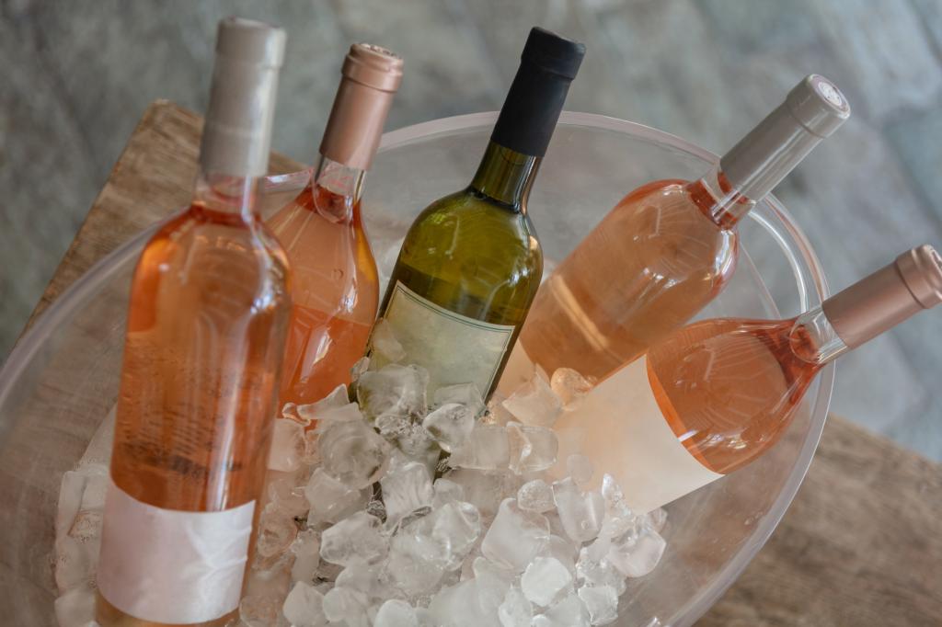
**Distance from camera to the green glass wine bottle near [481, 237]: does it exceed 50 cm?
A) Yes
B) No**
A)

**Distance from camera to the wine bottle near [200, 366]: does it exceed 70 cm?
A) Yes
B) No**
B)

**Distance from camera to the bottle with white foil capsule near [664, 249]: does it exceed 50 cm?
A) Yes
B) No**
A)

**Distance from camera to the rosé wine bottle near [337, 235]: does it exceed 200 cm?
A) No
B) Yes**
A)

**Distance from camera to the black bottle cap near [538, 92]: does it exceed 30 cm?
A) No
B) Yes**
B)

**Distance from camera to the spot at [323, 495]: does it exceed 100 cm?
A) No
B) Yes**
A)

